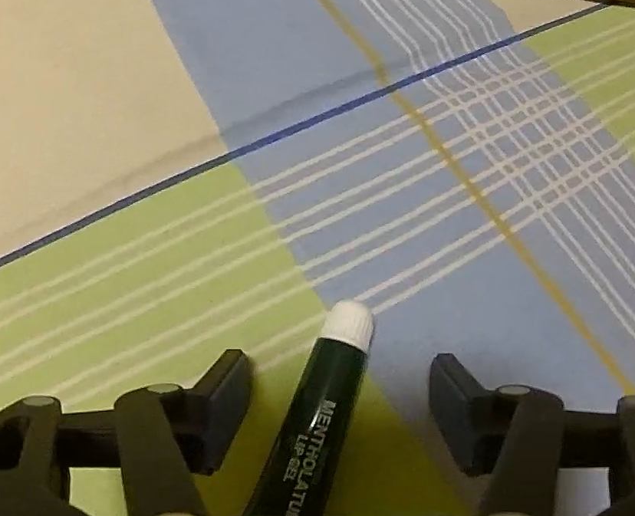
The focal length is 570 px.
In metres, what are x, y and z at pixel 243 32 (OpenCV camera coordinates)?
(-0.032, -0.095, 0.229)

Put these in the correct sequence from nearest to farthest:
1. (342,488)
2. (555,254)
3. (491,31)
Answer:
(342,488), (555,254), (491,31)

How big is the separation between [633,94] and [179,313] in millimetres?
221

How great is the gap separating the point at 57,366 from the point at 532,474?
5.85 inches

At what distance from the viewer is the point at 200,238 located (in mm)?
190

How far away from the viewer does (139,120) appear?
20.7 cm

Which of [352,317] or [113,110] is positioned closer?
[352,317]

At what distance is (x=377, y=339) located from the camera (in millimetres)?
180

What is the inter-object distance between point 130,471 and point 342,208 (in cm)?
13.7

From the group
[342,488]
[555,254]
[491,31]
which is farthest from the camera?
[491,31]

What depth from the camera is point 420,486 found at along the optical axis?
0.16m

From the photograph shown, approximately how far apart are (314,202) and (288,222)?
1.2cm

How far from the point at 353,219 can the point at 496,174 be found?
60 millimetres

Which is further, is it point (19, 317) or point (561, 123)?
point (561, 123)

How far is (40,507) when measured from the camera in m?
0.06

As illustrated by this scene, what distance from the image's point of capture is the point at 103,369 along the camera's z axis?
0.557ft

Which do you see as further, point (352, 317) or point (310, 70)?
point (310, 70)

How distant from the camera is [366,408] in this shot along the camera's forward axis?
17.1cm

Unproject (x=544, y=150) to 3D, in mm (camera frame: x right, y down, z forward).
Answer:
(91, -43, 215)

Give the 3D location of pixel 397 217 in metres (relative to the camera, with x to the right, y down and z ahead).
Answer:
(0.028, -0.014, 0.198)

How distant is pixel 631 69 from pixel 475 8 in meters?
0.08

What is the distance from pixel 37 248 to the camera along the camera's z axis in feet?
0.60

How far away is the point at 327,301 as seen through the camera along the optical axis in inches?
7.26
